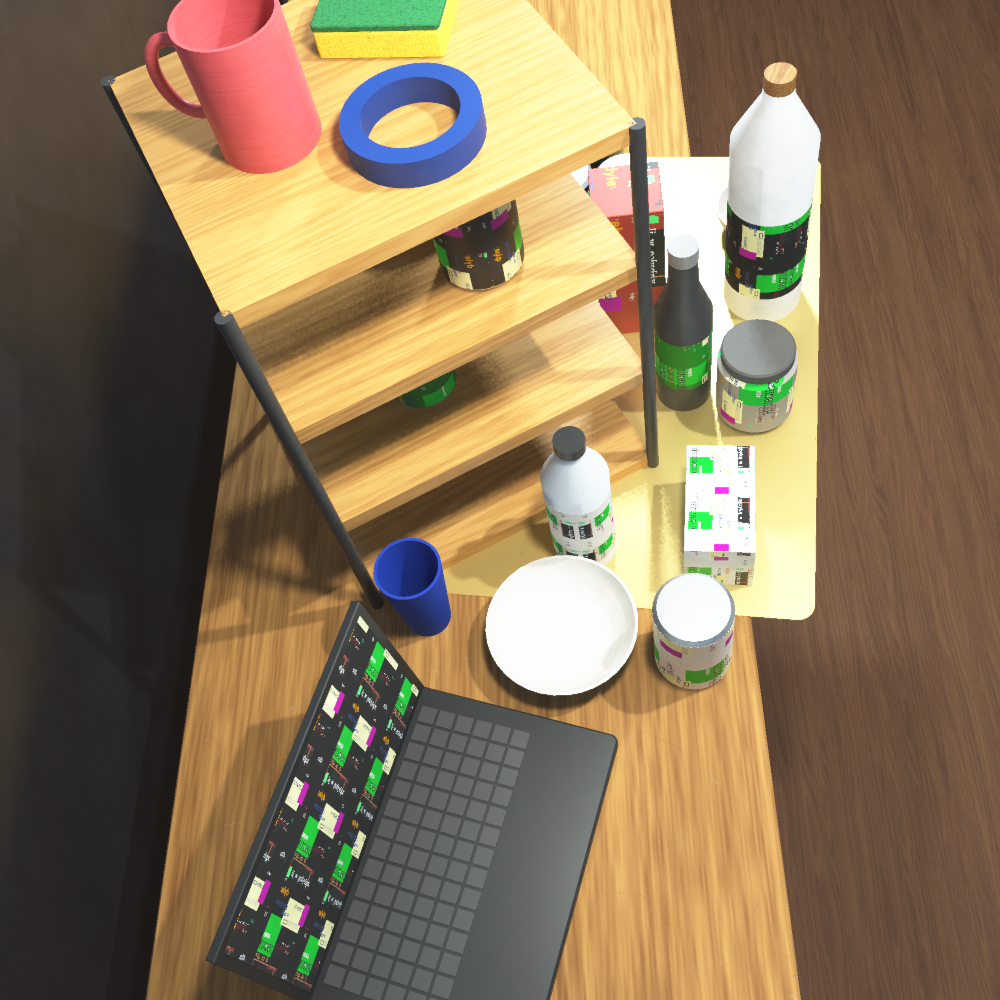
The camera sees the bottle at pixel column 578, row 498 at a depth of 1.05 m.
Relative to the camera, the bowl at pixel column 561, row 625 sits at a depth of 1.14 m.
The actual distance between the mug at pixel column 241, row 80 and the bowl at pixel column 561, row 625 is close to 0.60 m.
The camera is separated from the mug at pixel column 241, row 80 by 0.79 m.
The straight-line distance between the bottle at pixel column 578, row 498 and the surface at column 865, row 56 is 1.96 m.
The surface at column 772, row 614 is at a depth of 1.12 m.
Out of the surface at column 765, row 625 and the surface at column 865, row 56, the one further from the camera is the surface at column 865, row 56.
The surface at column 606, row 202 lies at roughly 1.18 m from the camera.
